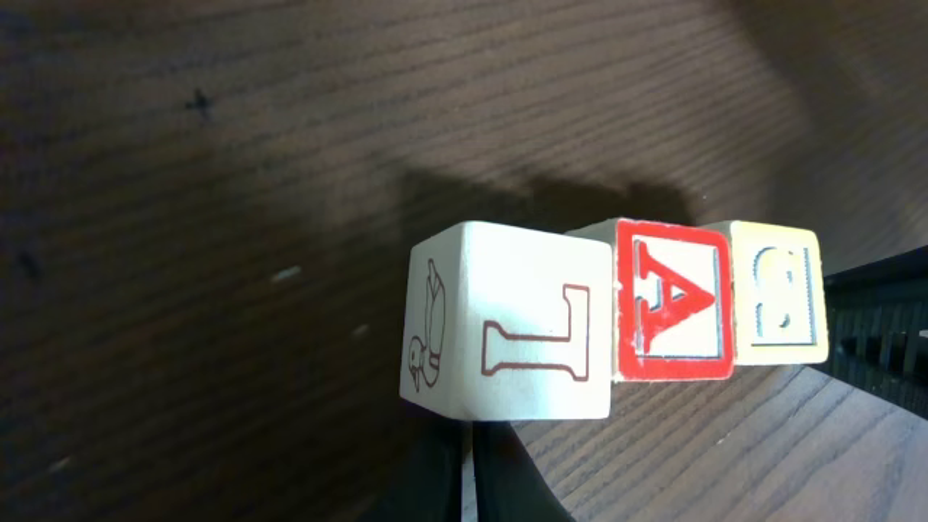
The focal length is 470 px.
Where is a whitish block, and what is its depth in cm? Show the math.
Location: (780, 328)
Opposite edges: (761, 224), (776, 362)
Apparent size = √((776 − 761)² + (362 − 224)²) = 139 px
Actual size ≈ 3.0 cm
Distance = focal length × actual size / apparent size = 470 × 3.0 / 139 = 10.1 cm
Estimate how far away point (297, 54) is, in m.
0.10
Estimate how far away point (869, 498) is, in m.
0.15
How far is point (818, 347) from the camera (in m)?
0.10
